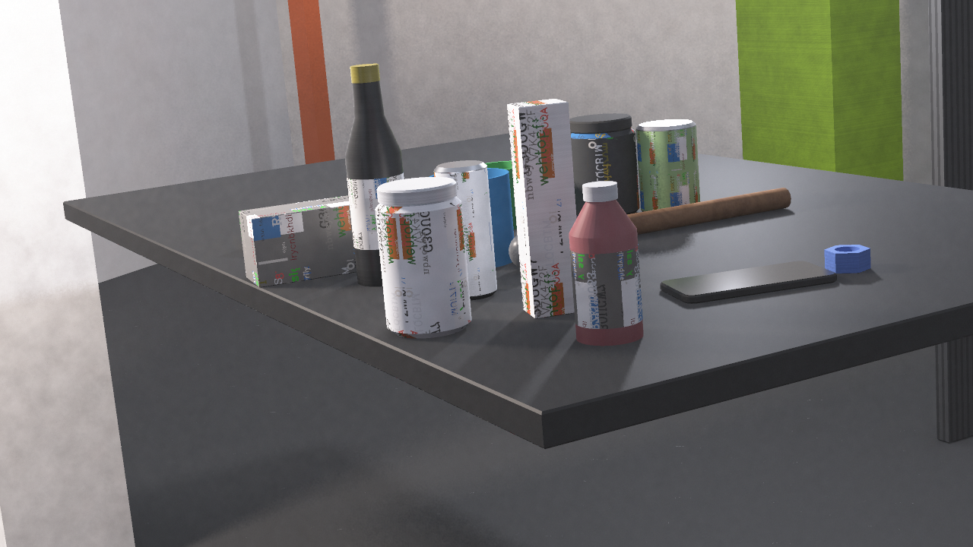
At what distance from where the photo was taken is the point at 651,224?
1.760 metres

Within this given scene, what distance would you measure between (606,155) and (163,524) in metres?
1.433

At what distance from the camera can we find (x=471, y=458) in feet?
10.240

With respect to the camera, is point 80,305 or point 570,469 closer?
point 80,305

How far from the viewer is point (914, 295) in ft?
4.562

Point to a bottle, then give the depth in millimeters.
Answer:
(605,270), 1296 millimeters

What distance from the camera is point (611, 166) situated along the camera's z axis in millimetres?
1858

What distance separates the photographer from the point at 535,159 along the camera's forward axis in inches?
54.84

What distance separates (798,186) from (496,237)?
527mm

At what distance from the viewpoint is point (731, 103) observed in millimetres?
5171

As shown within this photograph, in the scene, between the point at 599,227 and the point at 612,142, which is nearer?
the point at 599,227

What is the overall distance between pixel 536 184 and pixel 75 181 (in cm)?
136.0

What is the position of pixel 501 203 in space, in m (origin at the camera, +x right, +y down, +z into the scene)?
(0.016, -0.075, 1.654)

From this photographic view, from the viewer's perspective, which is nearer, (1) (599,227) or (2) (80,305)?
(1) (599,227)

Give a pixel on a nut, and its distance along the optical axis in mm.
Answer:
[847, 258], 1494 mm

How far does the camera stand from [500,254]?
5.448ft

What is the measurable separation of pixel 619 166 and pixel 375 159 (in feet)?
1.287

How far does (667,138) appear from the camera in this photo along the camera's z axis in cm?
184.3

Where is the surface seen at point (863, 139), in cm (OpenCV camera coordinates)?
(96.1, -34.2, 389.1)
